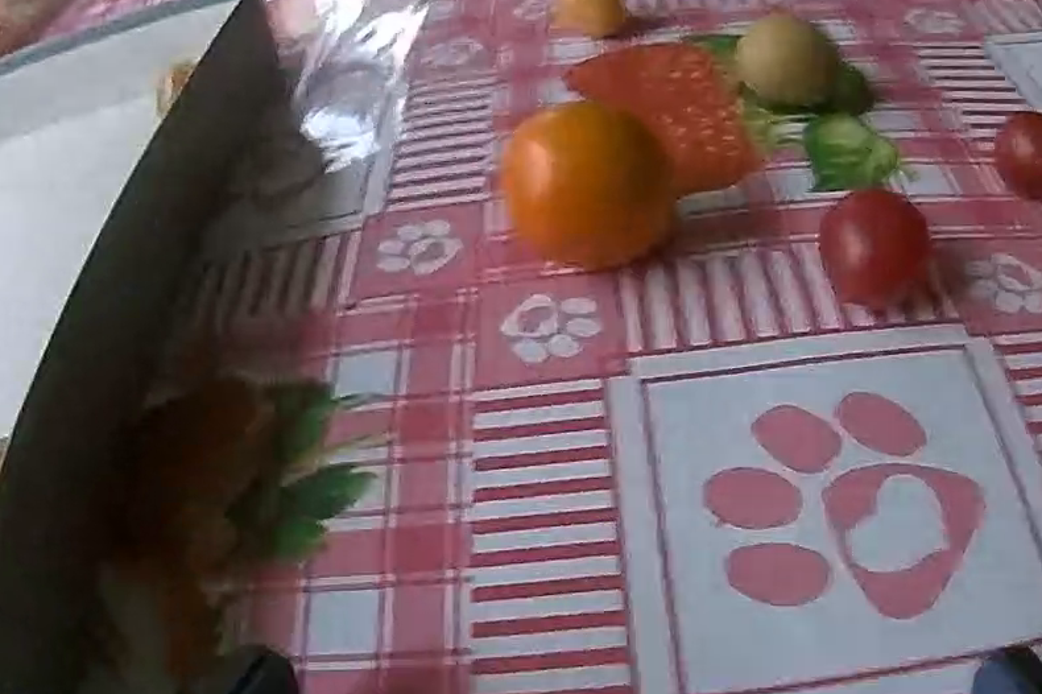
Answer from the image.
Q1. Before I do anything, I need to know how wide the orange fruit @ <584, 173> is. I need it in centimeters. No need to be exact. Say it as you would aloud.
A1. Three centimetres.

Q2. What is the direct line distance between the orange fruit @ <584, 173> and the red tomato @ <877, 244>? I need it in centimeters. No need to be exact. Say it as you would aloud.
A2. Six centimetres.

